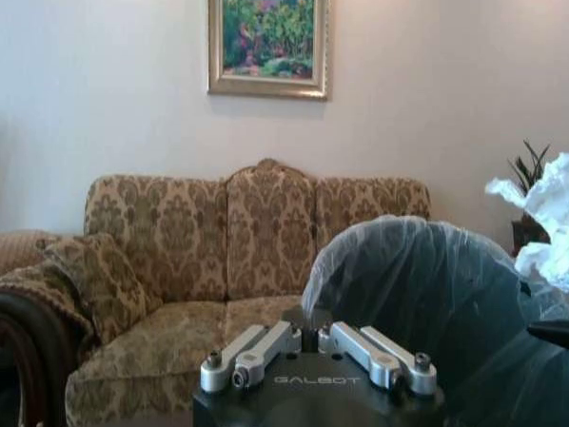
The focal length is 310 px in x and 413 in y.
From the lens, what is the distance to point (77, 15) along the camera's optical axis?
1.899 metres

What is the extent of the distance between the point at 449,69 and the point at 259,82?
144.6 cm

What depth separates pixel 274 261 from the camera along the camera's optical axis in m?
1.796

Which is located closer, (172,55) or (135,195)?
(135,195)

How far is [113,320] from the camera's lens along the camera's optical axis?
4.182 ft

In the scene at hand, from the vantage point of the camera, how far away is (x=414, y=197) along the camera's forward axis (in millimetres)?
1965

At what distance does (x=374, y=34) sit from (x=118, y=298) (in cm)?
203.1

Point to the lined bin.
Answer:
(411, 288)

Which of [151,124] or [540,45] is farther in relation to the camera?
[540,45]

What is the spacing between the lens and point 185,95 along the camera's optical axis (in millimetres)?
2026

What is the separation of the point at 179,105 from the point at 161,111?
0.386ft

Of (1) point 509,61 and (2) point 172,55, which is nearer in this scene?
(2) point 172,55

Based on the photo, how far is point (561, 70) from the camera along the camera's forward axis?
246.6cm

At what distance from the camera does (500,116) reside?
239.8cm

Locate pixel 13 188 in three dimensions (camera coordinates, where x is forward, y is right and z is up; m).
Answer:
(1.898, -1.636, 0.112)

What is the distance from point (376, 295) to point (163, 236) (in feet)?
5.242

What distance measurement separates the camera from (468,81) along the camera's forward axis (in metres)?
2.340

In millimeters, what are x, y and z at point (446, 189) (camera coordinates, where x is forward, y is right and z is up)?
(2348, 1249, 139)
